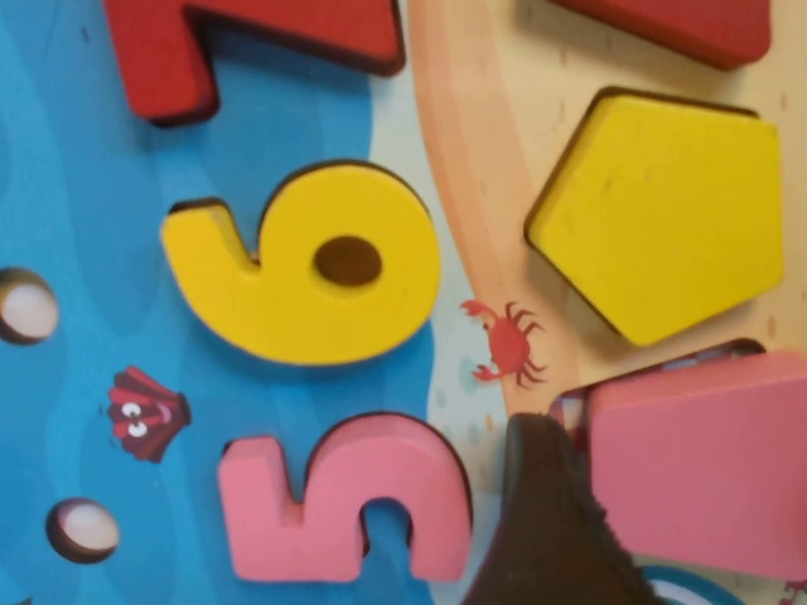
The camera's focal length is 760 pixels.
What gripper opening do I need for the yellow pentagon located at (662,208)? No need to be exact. 3 centimetres
